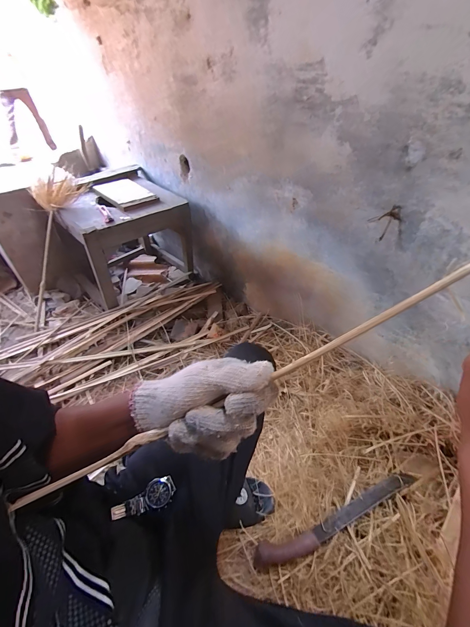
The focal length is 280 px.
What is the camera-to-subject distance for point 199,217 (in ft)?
4.25

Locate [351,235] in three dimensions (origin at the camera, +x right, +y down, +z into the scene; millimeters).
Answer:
(331, -224, 803)

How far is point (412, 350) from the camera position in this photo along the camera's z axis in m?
0.85

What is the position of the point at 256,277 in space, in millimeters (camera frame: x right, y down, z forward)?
(93, -153, 1198)

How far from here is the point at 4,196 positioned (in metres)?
1.19

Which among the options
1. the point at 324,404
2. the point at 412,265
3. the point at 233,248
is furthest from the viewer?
the point at 233,248

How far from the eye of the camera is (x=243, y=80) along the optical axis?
0.80m

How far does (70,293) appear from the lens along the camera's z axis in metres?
1.41

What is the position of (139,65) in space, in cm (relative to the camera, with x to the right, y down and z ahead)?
(-37.7, -97.8, 111.1)

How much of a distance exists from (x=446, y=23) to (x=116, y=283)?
4.828 feet

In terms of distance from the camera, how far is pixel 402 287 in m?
0.78

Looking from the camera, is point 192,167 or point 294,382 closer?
point 294,382

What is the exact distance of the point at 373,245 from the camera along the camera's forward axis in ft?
2.55

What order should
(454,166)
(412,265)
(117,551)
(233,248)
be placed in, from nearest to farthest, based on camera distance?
(117,551), (454,166), (412,265), (233,248)

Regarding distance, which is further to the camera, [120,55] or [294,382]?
[120,55]

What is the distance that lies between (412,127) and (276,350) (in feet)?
2.49

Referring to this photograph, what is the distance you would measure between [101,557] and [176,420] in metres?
0.25

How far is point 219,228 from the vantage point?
125.2 centimetres

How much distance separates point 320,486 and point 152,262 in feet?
4.47

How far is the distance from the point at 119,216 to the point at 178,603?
109.4 cm

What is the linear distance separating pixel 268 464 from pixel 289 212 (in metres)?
0.76

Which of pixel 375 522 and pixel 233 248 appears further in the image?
pixel 233 248

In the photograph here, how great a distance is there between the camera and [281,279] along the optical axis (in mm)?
1104
